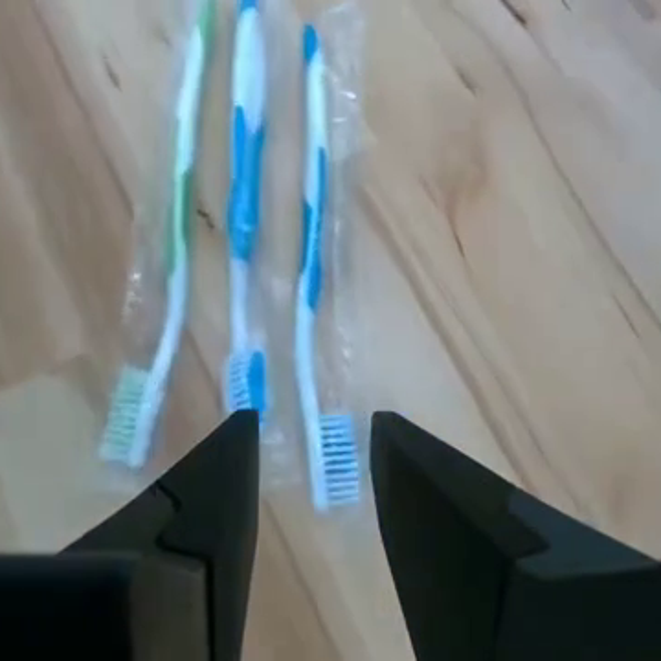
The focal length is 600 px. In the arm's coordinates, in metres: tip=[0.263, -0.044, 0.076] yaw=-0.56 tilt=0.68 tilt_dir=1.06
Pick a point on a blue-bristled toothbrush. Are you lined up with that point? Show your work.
Blue-bristled toothbrush: pixel (329, 437)
Where the gripper would land, going straight down: (300, 475)
Gap right in the picture ≈ 0.008 m
Gap up in the picture ≈ 0.011 m
Picture right, in the arm's axes = (cos(yaw), sin(yaw)) = (cos(-0.56), sin(-0.56)) = (0.847, -0.531)
Picture up, in the arm's axes = (-sin(yaw), cos(yaw)) = (0.531, 0.847)
Move = gap right * picture right + gap up * picture up = 0.008 * (0.847, -0.531) + 0.011 * (0.531, 0.847) = (0.013, 0.005) m
Target = tip + move = (0.263, -0.044) + (0.013, 0.005) = (0.276, -0.039) m
Length of the move = sqrt(0.013^2 + 0.005^2) = 0.014 m
Lined up (within 0.02 m)? 0.014 < 0.02, so yes
